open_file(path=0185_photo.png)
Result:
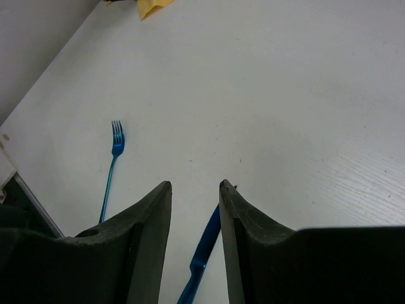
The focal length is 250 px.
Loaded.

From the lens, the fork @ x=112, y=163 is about 40.4 centimeters away.
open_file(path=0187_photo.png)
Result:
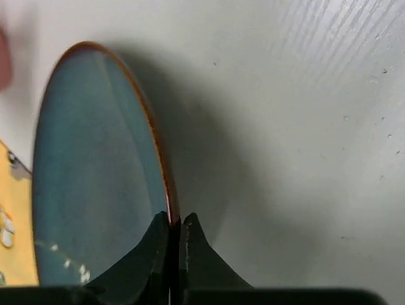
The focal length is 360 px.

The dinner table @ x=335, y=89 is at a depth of 13.6 centimeters.
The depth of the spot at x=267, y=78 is 15.1 centimeters.
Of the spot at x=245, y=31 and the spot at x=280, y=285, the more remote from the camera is the spot at x=280, y=285.
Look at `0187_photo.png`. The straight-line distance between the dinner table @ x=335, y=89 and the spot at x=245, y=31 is 4.5 centimeters.
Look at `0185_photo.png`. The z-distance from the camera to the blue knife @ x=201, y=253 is 30.8 centimeters.
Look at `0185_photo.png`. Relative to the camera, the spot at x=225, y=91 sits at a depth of 37.4 centimeters.
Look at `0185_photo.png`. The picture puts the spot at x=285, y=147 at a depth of 31.3 centimeters.
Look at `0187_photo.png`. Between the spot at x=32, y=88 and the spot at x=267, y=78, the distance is 20.0 centimeters.
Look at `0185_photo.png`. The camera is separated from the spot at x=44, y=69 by 59.6 centimeters.
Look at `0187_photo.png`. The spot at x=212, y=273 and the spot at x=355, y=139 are 8.5 centimeters apart.
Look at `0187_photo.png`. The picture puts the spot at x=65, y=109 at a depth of 21.8 centimeters.
